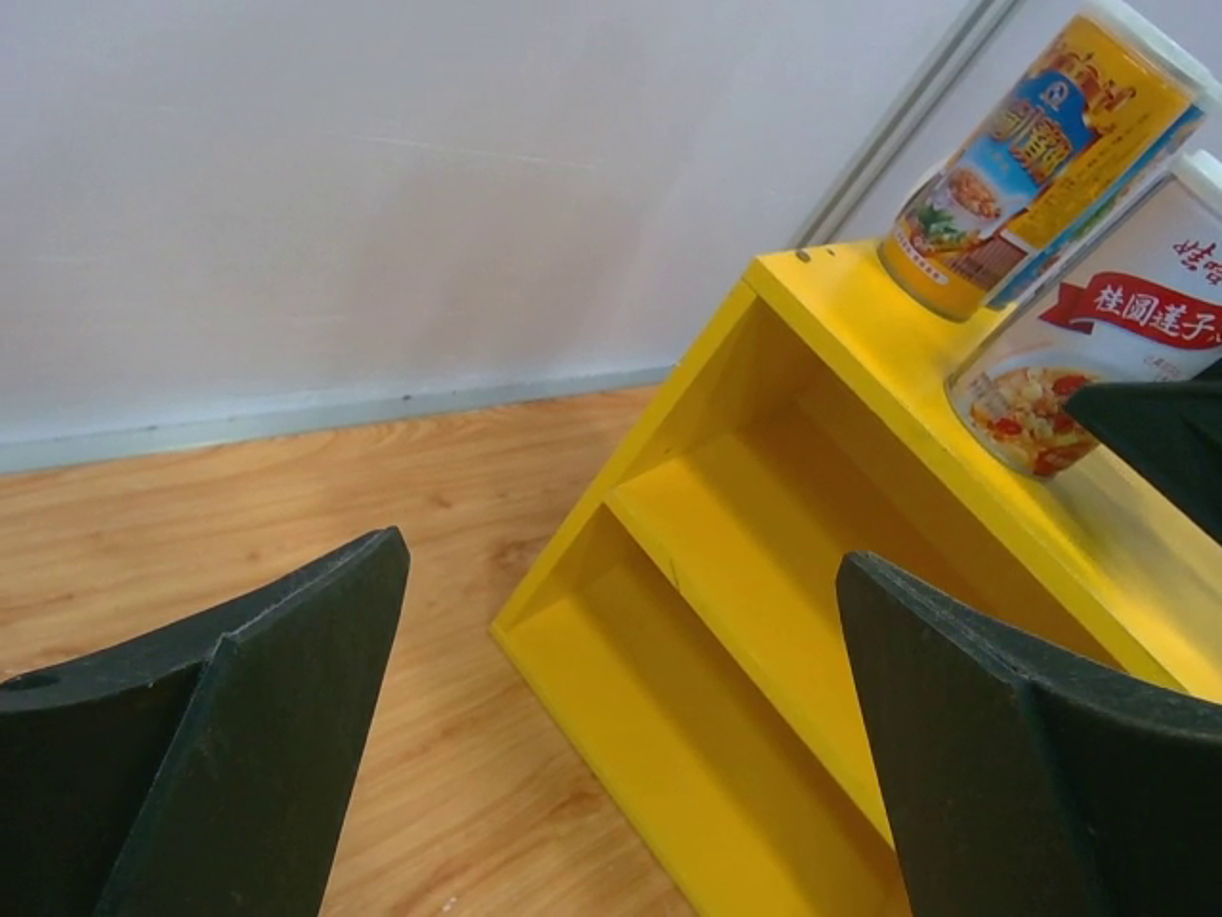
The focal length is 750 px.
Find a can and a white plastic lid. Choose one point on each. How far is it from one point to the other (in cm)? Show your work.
Can: at (1110, 86), depth: about 31.8 cm
White plastic lid: at (1159, 46), depth: about 30.8 cm
Offset in the image plane: about 1.8 cm
Depth offset = 31.8 - 30.8 = 1.0 cm
Total distance = sqrt(offset in the image plane^2 + depth offset^2) = sqrt(1.8^2 + 1.0^2) = 2.1 cm
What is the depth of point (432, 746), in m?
0.478
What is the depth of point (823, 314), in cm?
32.6
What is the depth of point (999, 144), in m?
0.348
